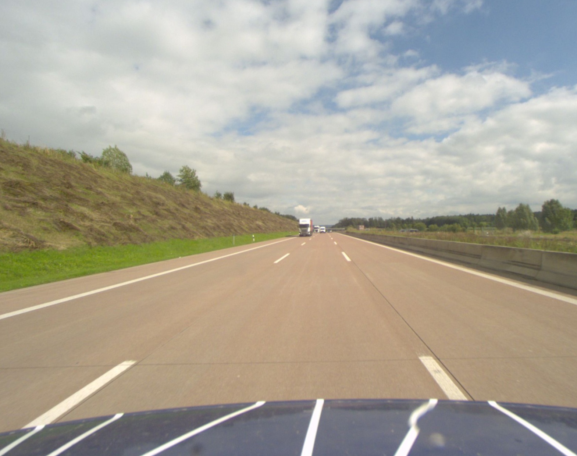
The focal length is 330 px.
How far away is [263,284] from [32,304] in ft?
19.0

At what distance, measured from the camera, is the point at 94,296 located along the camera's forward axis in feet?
32.9

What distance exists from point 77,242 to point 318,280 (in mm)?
16945

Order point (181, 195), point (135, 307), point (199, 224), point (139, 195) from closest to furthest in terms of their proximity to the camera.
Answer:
1. point (135, 307)
2. point (139, 195)
3. point (199, 224)
4. point (181, 195)

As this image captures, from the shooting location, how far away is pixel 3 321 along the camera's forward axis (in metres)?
7.23

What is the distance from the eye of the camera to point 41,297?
995 centimetres

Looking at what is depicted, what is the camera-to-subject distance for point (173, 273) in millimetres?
14309

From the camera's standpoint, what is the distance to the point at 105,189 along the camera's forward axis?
34801 millimetres

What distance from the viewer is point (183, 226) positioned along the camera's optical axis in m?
39.2

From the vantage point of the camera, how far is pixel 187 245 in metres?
32.4

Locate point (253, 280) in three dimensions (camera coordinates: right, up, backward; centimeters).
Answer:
(-111, -176, -1139)

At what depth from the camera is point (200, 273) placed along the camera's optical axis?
13964 millimetres

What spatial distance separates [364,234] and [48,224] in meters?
39.6

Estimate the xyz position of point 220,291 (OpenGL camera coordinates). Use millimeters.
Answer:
(-1817, -1775, -9564)

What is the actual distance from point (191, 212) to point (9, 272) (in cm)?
3570

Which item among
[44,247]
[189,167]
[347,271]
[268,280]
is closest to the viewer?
[268,280]

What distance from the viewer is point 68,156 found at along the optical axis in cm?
3717

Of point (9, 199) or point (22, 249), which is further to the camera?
point (9, 199)

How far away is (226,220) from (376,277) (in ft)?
172

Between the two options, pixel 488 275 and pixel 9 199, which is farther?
pixel 9 199

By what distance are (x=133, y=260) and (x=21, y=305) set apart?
13.2 metres

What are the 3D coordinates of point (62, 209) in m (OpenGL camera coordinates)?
(-14.74, 1.22, -23.88)

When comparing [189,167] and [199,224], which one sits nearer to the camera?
[199,224]
